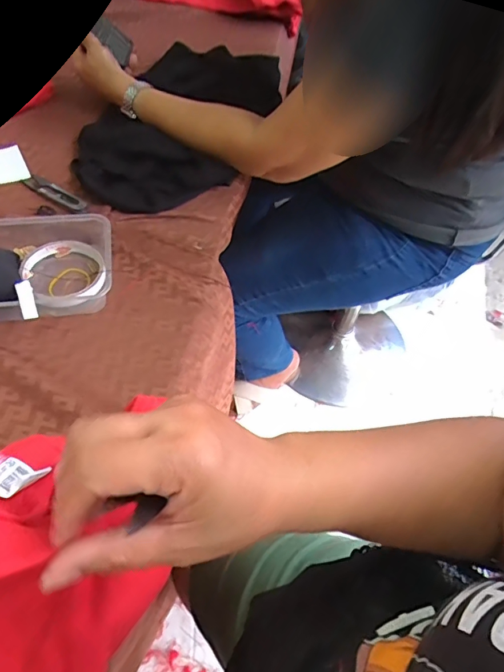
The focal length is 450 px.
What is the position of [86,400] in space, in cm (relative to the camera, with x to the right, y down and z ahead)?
(-14.1, 5.5, 38.8)

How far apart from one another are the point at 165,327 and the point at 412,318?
1.086 meters

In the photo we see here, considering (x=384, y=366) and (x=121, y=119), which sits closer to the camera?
(x=121, y=119)

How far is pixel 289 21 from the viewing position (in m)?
0.930

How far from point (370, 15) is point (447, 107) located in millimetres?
127

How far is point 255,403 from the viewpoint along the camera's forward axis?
1124mm

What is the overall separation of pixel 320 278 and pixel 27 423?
484 mm

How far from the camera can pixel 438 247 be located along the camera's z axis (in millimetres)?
704

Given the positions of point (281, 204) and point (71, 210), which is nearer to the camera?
point (71, 210)

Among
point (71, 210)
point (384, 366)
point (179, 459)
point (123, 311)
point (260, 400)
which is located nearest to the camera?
point (179, 459)

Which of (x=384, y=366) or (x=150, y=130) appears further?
(x=384, y=366)

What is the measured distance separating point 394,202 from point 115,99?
42.6 cm

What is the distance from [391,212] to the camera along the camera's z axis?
67.9 cm

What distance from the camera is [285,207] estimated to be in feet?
2.424

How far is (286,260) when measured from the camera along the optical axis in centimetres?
74.4

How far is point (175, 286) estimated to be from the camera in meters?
0.482

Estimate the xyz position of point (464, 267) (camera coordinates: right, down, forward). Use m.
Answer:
(0.349, -0.113, 0.747)

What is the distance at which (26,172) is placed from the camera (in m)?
0.575

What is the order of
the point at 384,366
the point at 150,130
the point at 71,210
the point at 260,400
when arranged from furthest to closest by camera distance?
the point at 384,366
the point at 260,400
the point at 150,130
the point at 71,210

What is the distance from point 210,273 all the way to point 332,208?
0.306 m

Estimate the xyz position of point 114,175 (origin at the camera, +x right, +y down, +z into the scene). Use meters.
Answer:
(-0.172, -0.200, 0.566)

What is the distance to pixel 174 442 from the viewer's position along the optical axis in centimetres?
18.7

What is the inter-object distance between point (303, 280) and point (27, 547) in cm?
60.5
